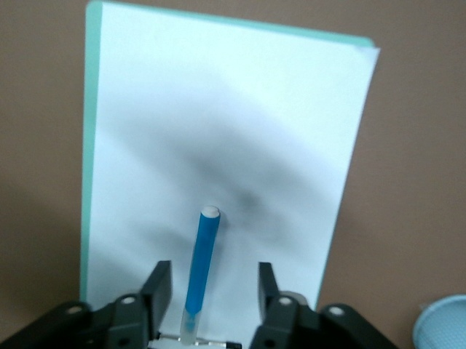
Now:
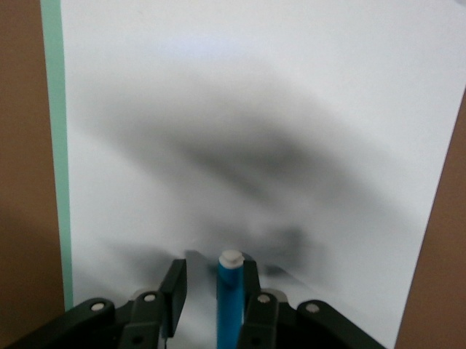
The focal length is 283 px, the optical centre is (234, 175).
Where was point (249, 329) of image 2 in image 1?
on the gripper
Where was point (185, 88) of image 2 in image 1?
[182, 94]
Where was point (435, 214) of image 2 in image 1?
[345, 193]
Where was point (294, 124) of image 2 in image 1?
[254, 125]
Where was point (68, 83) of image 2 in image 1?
[98, 84]
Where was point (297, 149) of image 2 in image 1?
[255, 142]
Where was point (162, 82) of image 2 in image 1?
[166, 89]
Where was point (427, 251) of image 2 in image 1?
[340, 218]
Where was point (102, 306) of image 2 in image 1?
on the gripper
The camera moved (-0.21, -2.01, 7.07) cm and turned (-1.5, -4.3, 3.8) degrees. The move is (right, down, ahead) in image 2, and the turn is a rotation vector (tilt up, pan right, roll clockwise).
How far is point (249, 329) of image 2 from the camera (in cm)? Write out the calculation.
Match in image 1: it moves with the camera, so can't triangulate
Depth ≈ 9.2 cm
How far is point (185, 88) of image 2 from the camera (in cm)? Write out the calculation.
Match in image 1: (182, 94)
Lens distortion: small
Corrected for the turn = (182, 94) rotated by (1.5, 4.3, -3.8) degrees = (198, 90)
Shift in x = 198 - 185 = 13 px
Pixels from centre = 198 - 234 = -36 px
Depth = (focal length · move right - pixels from centre · move ahead) / shift = (283 · (-0.21) - (-36) · 7.07) / 13 = (-59.43 - (-254.52)) / 13 = 195.09 / 13 = 15.0 cm
